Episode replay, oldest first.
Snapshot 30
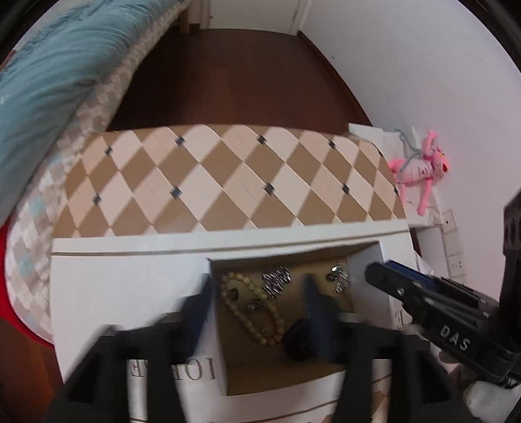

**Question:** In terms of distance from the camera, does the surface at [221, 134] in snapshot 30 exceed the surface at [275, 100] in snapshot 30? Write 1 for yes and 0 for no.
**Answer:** 0

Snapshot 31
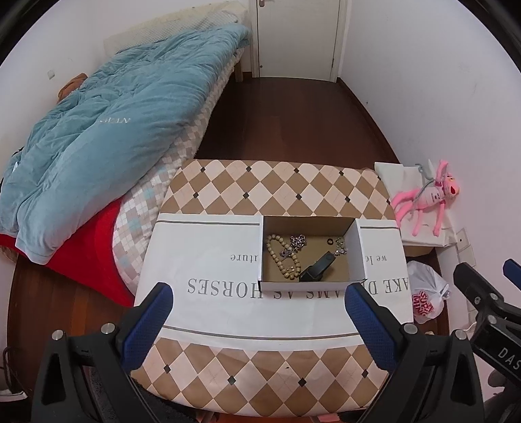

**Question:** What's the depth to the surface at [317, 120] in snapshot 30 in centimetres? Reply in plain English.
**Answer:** The camera is 100.9 centimetres from the surface at [317, 120] in snapshot 30.

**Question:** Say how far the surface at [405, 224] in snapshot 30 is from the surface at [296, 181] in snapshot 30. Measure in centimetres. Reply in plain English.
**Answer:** That's roughly 20.9 centimetres.

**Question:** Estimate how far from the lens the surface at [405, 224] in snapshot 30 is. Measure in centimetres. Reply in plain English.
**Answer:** 29.8 centimetres, roughly.

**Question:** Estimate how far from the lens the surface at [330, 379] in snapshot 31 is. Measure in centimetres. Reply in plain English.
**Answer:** About 25.8 centimetres from the camera.

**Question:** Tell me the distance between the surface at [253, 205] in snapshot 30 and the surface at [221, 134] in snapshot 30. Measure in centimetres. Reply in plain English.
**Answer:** 12.1 centimetres or so.

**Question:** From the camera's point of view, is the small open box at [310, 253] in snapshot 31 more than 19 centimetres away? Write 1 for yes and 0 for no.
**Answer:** 1

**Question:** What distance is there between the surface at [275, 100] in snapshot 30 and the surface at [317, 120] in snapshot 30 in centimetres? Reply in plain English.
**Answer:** That's roughly 24.2 centimetres.

